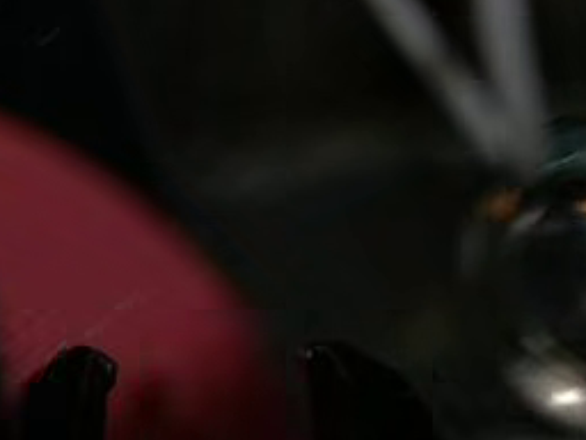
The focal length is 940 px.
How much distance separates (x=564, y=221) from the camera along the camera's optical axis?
524mm

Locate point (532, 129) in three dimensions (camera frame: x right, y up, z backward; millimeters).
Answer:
(82, 31, -342)

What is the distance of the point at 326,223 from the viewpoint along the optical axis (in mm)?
481

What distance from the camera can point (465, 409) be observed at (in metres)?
0.452

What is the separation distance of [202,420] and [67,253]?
4.8cm

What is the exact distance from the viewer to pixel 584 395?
46.7 cm

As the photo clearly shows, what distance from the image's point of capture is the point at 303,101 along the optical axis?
45.6 cm

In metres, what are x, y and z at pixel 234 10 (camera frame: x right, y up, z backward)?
(-0.026, 0.089, -0.398)

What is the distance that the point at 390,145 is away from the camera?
49.6 centimetres

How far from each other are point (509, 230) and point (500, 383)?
9.0 centimetres

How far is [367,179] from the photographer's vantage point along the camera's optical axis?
0.495m

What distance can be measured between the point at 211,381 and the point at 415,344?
342 mm

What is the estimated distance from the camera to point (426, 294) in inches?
18.94

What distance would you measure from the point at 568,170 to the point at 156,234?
0.399 meters

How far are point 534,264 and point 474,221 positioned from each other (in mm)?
38

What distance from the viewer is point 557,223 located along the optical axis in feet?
1.714

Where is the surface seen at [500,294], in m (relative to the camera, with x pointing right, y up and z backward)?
(0.103, -0.038, -0.494)
